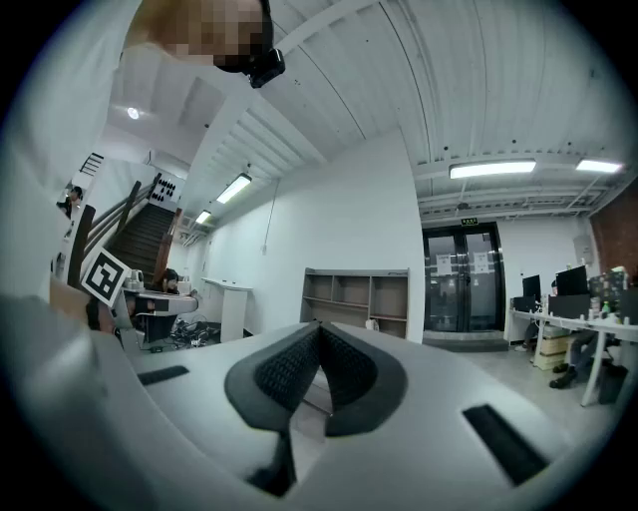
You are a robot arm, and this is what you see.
Q: Locate a hutch and estimate the distance from the camera (feet). (Use "skip" if it's out of view.)
A: column 355, row 295, 3.9 ft
